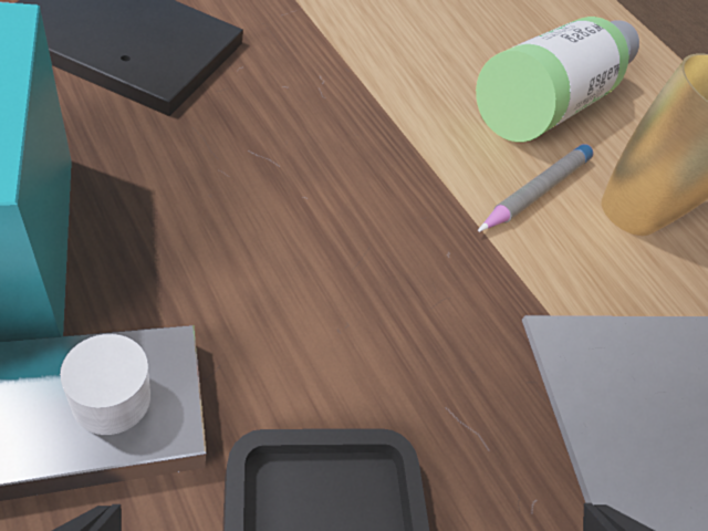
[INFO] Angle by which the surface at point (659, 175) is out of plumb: 7 deg
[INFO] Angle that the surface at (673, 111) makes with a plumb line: 2 deg
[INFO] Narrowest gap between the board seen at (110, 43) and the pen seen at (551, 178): 15.6 centimetres
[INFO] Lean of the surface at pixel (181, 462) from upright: 0 deg
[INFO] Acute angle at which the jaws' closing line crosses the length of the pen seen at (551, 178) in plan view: 44 deg
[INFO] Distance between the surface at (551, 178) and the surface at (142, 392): 22.7 centimetres
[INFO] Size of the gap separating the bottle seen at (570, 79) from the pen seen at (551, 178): 1.7 centimetres
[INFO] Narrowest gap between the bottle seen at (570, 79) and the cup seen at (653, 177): 3.6 centimetres
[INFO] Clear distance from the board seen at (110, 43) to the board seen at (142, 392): 12.4 centimetres
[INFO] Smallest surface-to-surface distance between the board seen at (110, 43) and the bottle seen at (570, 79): 13.2 centimetres
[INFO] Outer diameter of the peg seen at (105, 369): 2.2 centimetres
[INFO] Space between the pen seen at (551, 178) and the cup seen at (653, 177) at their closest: 1.7 centimetres
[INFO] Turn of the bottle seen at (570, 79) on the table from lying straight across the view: 43 deg
